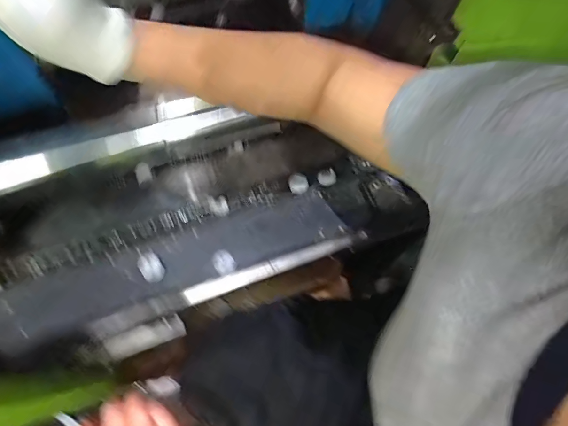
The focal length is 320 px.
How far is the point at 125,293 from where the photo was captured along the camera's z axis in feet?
1.518

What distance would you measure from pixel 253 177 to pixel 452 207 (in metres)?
0.364

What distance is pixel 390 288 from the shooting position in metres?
0.443

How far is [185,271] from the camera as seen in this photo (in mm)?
479

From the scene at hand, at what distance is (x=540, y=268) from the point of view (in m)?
0.167

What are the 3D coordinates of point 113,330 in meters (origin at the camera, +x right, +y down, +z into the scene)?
(-0.200, 0.138, 0.377)

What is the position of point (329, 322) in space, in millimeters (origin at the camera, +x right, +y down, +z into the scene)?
(64, 156, 457)

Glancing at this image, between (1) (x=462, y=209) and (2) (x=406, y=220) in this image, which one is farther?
(2) (x=406, y=220)

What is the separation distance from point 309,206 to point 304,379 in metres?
0.248

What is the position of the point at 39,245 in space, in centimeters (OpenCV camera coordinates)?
(-36.0, 4.8, 47.0)

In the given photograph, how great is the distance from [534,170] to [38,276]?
23.49 inches

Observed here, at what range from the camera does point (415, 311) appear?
0.783 ft

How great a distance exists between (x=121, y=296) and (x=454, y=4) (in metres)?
0.532

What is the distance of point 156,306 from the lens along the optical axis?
14.95 inches

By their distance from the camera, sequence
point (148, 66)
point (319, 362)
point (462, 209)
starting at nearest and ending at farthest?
point (462, 209) < point (148, 66) < point (319, 362)

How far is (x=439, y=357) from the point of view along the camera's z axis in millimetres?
212

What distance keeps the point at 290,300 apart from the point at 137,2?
2.432 ft

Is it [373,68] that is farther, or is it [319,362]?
[319,362]

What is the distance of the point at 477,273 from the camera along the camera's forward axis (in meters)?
0.189

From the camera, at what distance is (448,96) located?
0.208 meters

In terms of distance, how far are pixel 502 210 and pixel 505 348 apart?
0.252 feet

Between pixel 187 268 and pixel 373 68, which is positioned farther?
pixel 187 268

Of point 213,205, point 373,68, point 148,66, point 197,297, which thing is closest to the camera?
point 148,66
